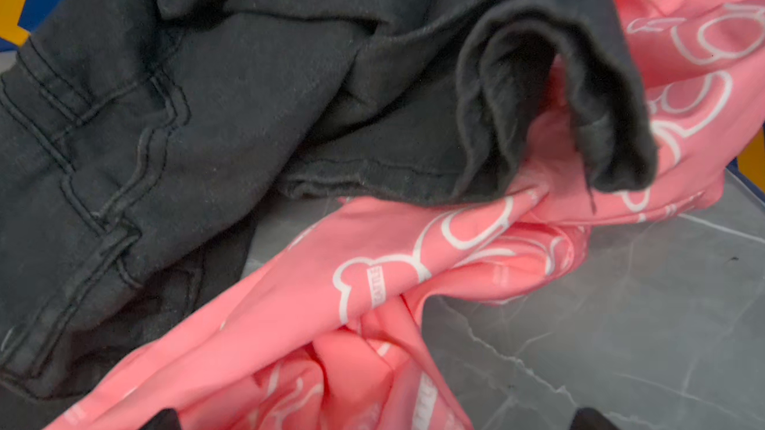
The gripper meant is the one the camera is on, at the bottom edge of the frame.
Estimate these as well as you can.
side-to-side offset of the pink cloth seen at (317, 348) from fingertips
Roughly is fine.
Answer:
17 mm left
side-to-side offset of the dark grey garment seen at (274, 45) from fingertips
Roughly is fine.
Answer:
39 mm left
How far must the jaws travel forward to reach the level of the dark grey garment seen at (274, 45)? Roughly is fine.
Answer:
Roughly 108 mm
Along the line the hand is pointing, how far ahead of the fingertips does the pink cloth seen at (317, 348) lie? Roughly is fine.
Answer:
Roughly 29 mm
What vertical jog, in the gripper frame, puts the fingertips in line with the dark grey garment seen at (274, 45)? Roughly is fine.
Answer:
70 mm up
